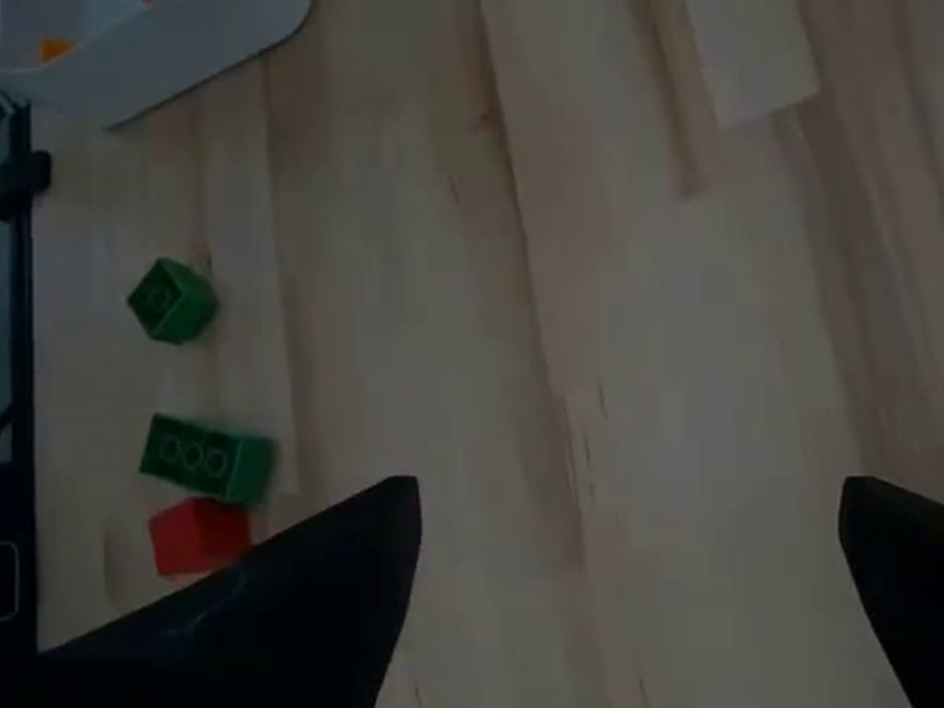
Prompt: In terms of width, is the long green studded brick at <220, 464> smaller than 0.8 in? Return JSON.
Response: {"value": false}

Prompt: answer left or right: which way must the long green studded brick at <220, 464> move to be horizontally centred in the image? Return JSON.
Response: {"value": "right"}

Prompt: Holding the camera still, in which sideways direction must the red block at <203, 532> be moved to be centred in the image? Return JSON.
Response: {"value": "right"}

